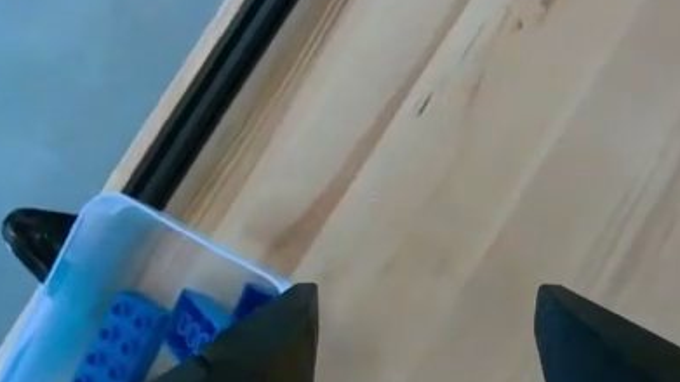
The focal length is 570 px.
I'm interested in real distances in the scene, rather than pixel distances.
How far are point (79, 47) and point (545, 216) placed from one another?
151.8cm

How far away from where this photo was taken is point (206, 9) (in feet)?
4.796

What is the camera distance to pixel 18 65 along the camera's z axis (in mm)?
1583

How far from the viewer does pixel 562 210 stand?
304 millimetres

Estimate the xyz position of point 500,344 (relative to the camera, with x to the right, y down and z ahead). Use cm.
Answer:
(8.8, 8.5, 30.1)

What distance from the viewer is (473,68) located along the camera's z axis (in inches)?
13.04

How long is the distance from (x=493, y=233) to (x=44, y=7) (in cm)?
163.8

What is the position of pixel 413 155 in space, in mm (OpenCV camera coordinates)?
(44, -21, 331)

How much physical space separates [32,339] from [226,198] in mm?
128

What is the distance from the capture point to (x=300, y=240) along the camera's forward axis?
13.35 inches

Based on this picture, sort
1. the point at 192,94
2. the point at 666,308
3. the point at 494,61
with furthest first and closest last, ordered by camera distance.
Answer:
the point at 192,94, the point at 494,61, the point at 666,308

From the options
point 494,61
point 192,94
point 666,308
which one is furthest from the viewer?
point 192,94

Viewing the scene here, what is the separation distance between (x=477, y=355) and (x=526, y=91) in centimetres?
15.3

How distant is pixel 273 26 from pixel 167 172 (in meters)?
0.112

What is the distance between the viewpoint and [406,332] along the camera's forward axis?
315mm

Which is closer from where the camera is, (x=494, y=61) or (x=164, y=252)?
(x=494, y=61)

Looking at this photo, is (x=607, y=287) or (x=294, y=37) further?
(x=294, y=37)

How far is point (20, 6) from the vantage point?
63.76 inches

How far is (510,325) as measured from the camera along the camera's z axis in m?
0.301

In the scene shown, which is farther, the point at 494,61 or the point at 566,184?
the point at 494,61

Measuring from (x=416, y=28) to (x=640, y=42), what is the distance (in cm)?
12.9

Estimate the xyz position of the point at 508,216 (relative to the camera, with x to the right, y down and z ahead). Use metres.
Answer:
(0.095, 0.014, 0.311)

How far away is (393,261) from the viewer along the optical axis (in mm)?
323
